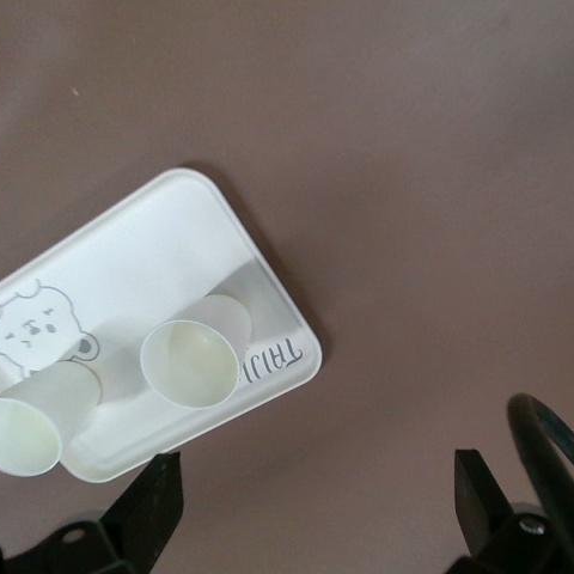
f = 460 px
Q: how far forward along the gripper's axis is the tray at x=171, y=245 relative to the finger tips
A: That'd be 24.8 centimeters.
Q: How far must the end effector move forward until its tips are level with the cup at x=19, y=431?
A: 22.3 centimeters.
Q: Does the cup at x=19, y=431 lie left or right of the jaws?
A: Left, as far as I can tell.
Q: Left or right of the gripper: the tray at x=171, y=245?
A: Looks like left.
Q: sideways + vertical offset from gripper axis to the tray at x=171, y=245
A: The gripper should go 14.0 centimeters left and 6.9 centimeters up.
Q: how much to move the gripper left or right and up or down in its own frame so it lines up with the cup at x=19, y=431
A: In the gripper's own frame, pointing the fingers straight at the cup at x=19, y=431 calls for a shift of 26.9 centimeters left and 8.8 centimeters down.
